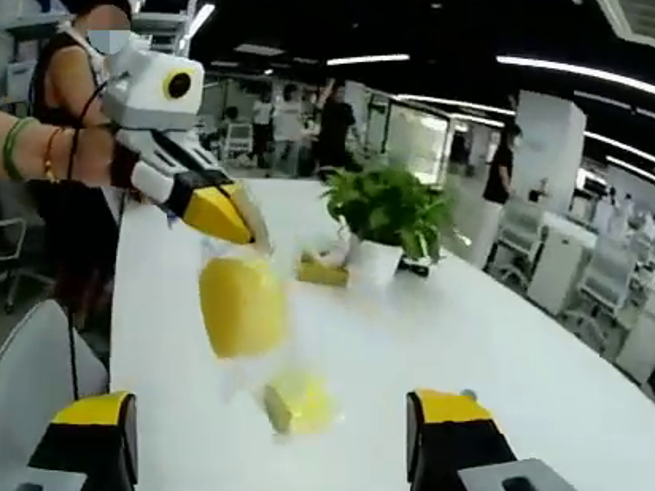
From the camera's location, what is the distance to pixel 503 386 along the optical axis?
60.3cm

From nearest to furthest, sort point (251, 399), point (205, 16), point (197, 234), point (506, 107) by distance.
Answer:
point (251, 399) → point (197, 234) → point (205, 16) → point (506, 107)

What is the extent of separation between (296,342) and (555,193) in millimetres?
4945

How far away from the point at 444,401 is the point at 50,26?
2619mm

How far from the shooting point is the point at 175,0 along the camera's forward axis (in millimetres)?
3046

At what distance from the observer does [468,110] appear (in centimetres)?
510.3

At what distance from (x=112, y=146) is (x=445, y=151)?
19.201ft

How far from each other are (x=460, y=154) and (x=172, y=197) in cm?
581.3

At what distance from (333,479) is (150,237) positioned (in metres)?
0.873

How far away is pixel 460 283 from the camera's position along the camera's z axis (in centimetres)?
106.8

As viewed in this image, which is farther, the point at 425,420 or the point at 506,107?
the point at 506,107

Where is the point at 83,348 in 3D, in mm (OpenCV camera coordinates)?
(-360, 158, 388)

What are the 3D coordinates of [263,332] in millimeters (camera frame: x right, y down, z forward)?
(-42, 58, 215)

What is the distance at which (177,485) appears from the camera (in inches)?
12.06

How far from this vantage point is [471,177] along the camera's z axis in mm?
5135

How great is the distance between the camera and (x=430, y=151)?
18.070 feet

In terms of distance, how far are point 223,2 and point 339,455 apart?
15.685ft

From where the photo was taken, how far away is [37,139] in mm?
231

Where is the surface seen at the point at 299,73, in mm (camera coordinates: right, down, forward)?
(-403, -3106, 5502)

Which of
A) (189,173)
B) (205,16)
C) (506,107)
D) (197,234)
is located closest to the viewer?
(189,173)

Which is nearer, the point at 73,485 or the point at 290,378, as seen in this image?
the point at 73,485

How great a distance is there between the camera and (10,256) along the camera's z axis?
1239 millimetres

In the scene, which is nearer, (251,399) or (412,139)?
(251,399)
